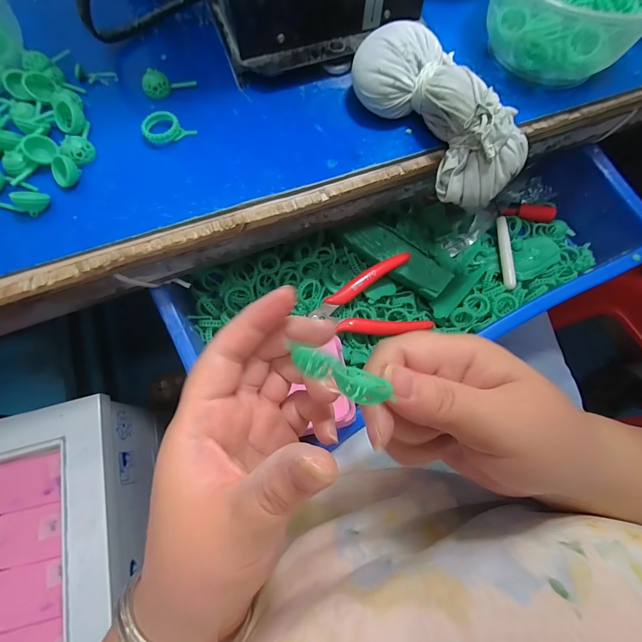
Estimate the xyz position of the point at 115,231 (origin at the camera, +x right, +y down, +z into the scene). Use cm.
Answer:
(-13.4, -5.9, 22.0)

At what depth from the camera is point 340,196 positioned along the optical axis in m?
0.24

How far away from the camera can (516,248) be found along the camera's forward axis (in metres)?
0.35

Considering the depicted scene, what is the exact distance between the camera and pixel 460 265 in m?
0.35

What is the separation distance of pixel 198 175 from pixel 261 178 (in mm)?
44

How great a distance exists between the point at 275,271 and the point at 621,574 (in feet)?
0.97

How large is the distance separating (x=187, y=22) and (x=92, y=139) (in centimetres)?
14.5

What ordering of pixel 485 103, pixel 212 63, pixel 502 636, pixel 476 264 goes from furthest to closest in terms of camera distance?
pixel 476 264 > pixel 212 63 > pixel 485 103 > pixel 502 636

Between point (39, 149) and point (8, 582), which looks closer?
point (39, 149)

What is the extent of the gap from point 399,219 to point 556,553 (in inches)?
11.67

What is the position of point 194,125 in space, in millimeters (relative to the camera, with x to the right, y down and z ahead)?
(-94, -146, 251)

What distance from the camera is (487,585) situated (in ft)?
0.44

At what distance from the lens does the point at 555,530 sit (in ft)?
0.51

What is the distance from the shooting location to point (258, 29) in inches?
9.46

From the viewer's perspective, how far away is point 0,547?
30.8 centimetres

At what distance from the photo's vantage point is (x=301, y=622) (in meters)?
0.14

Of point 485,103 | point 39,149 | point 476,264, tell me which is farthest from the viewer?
point 476,264

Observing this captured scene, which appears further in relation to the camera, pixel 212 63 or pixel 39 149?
pixel 212 63

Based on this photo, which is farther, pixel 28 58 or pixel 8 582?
pixel 8 582

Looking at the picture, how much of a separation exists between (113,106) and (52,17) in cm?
14.7

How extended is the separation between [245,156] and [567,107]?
0.823 feet

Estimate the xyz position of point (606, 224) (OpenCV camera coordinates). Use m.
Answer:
(0.286, -0.096, 0.337)

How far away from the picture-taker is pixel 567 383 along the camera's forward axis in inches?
14.90
